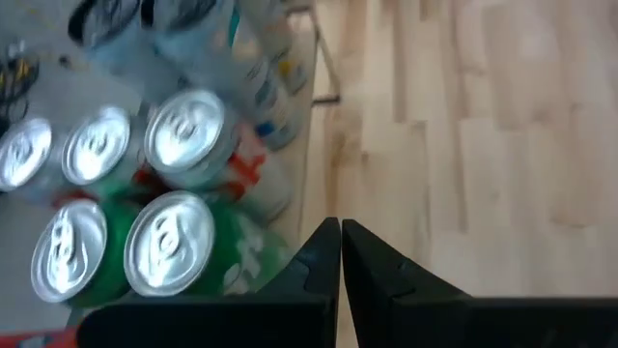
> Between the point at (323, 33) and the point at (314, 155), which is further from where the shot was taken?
I think the point at (323, 33).
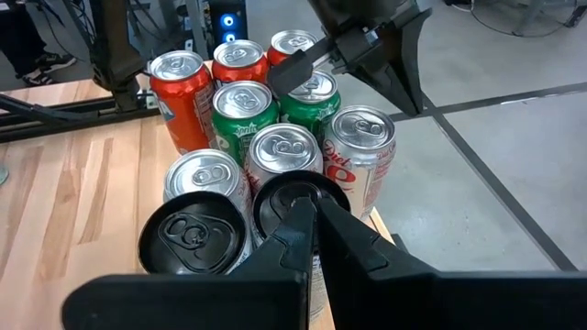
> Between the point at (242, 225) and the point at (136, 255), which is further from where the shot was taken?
I think the point at (136, 255).
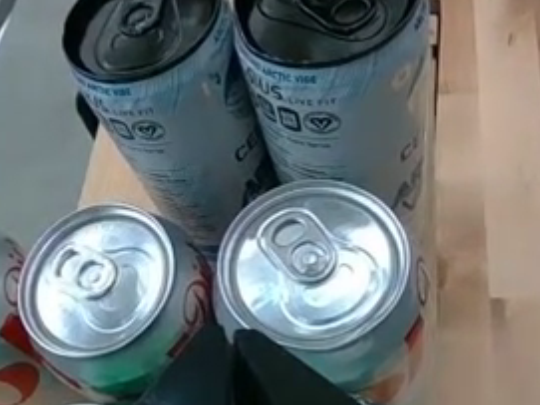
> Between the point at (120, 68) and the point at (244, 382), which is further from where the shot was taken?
I think the point at (120, 68).
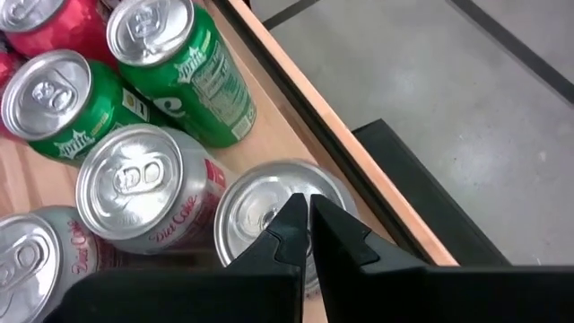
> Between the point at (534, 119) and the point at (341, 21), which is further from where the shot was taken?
I think the point at (341, 21).
